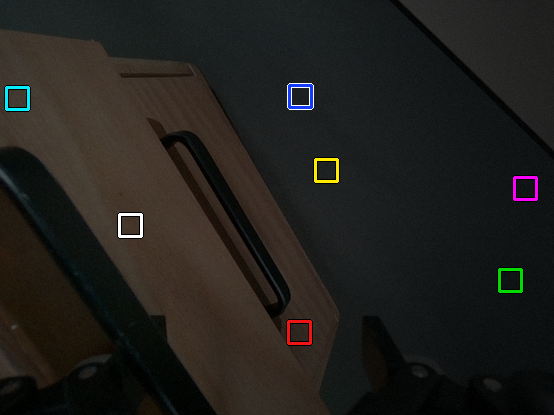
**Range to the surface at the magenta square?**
29.9 cm.

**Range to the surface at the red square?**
31.9 cm.

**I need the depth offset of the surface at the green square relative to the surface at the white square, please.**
17.6 cm.

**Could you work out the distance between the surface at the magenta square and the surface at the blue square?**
22.7 cm.

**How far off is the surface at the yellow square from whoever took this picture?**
35.8 cm.

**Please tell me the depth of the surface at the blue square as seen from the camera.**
34.0 cm.

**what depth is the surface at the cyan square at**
13.3 cm.

